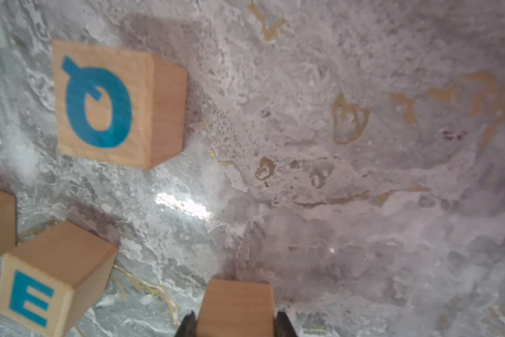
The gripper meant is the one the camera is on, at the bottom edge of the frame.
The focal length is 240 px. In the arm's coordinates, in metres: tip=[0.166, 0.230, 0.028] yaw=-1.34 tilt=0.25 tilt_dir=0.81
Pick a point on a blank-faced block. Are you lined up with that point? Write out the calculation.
Blank-faced block: at (234, 331)
Spot straight below the gripper: (232, 327)
Error right in the picture ≈ 0.002 m
Error up in the picture ≈ 0.007 m
Picture right, in the arm's axes = (cos(yaw), sin(yaw)) = (cos(-1.34), sin(-1.34)) = (0.229, -0.973)
Picture up, in the arm's axes = (-sin(yaw), cos(yaw)) = (0.973, 0.229)
Move = error right × picture right + error up × picture up = 0.002 × (0.229, -0.973) + 0.007 × (0.973, 0.229) = (0.007, 0.000) m
New position = tip + move = (0.166, 0.230) + (0.007, 0.000) = (0.173, 0.230) m
Length of the move = √(0.007² + 0.000²) = 0.007 m
Lined up (within 0.02 m)? 0.007 < 0.02, so yes
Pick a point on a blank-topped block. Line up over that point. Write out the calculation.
Blank-topped block: at (55, 271)
Spot straight below the gripper: (232, 327)
Error right in the picture ≈ -0.067 m
Error up in the picture ≈ 0.022 m
Picture right, in the arm's axes = (cos(yaw), sin(yaw)) = (cos(-1.34), sin(-1.34)) = (0.229, -0.973)
Picture up, in the arm's axes = (-sin(yaw), cos(yaw)) = (0.973, 0.229)
Move = error right × picture right + error up × picture up = -0.067 × (0.229, -0.973) + 0.022 × (0.973, 0.229) = (0.006, 0.070) m
New position = tip + move = (0.166, 0.230) + (0.006, 0.070) = (0.172, 0.300) m
Length of the move = √(0.006² + 0.070²) = 0.070 m
Already lined up (within 0.02 m)? 0.070 ≥ 0.02, so no
